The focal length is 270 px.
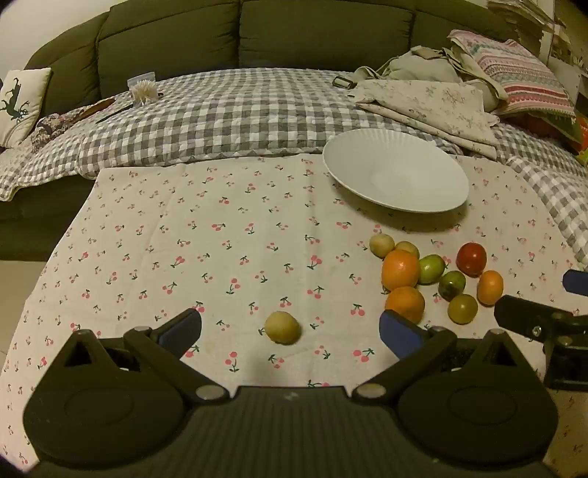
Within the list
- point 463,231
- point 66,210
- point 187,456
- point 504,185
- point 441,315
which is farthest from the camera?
point 66,210

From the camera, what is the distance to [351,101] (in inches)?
18.18

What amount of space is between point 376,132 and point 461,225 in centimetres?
20.6

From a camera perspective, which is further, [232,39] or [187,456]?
[232,39]

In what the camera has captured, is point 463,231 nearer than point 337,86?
Yes

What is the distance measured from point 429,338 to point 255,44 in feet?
3.10

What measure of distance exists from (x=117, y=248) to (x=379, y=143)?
1.368 ft

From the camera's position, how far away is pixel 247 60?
2.448 ft

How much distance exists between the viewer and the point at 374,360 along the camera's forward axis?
0.21m

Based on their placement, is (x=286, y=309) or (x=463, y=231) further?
(x=463, y=231)

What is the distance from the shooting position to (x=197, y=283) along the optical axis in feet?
0.88

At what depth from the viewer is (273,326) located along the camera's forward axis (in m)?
0.22

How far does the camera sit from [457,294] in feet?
0.76

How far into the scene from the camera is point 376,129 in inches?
16.18

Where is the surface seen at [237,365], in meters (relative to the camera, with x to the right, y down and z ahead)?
(-0.044, 0.098, 0.210)

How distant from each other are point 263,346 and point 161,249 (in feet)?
0.57

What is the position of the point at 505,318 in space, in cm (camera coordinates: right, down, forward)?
(12.0, 4.0, 11.4)

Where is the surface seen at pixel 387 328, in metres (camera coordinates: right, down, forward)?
(0.047, 0.039, 0.121)

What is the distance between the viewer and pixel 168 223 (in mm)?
330

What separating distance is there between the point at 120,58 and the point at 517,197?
48.41 inches

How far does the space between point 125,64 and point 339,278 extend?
3.435ft

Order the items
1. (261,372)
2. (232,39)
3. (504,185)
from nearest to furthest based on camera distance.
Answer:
1. (261,372)
2. (504,185)
3. (232,39)

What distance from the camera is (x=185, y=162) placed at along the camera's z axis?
1.387ft
